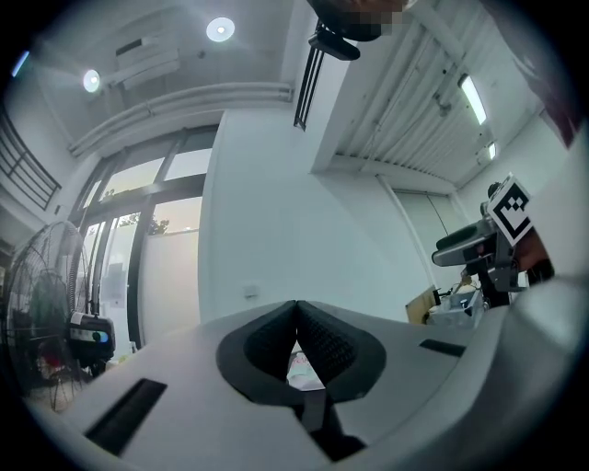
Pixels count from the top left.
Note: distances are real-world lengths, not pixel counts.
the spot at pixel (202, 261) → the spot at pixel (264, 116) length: 9.8ft
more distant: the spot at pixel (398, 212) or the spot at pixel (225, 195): the spot at pixel (398, 212)
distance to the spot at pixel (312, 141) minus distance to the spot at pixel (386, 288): 0.8ft
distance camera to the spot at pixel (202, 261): 3.3ft
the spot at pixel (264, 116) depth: 7.7ft
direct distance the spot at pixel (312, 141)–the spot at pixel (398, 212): 5.3ft
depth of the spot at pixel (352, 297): 3.7ft
